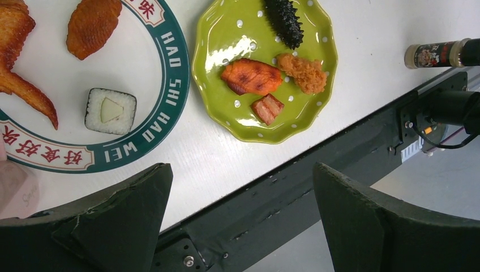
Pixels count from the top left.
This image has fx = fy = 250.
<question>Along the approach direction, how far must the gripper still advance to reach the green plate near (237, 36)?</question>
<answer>19.1cm or so.</answer>
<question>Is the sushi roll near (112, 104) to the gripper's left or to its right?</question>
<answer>Left!</answer>
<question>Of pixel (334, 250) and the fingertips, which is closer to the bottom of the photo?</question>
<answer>Pixel (334, 250) is nearer the bottom of the photo than the fingertips.</answer>
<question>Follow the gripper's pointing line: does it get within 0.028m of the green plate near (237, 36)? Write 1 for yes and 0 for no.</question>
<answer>1</answer>
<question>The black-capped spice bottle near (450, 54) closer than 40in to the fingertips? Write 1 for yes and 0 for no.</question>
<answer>1</answer>
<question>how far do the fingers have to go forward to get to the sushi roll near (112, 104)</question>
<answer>About 9.0cm along the axis.</answer>
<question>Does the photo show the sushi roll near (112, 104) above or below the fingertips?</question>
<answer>In the photo, the sushi roll near (112, 104) is above the fingertips.</answer>
